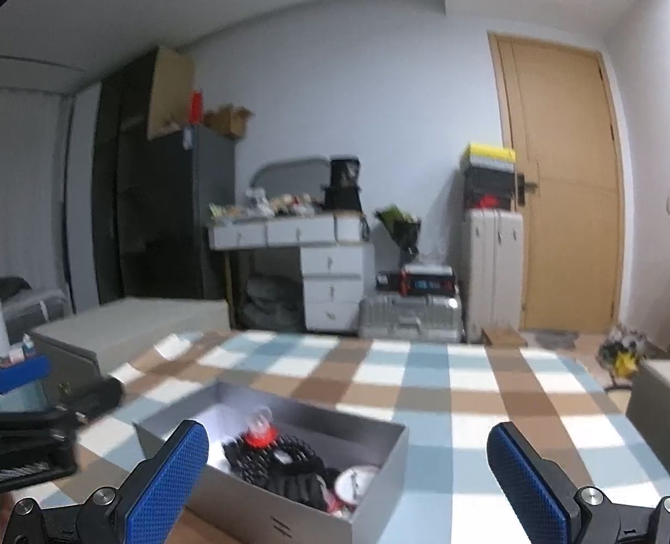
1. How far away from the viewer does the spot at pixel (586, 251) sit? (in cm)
178.2 cm or so.
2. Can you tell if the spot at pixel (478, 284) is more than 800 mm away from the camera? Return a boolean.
true
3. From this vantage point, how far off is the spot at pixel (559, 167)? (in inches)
Estimated at 70.0 in.
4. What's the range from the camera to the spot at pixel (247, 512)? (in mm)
About 150 mm.
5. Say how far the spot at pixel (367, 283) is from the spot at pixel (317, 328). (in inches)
About 14.9 in.
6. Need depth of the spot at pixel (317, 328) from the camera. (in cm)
Around 186.8 cm.
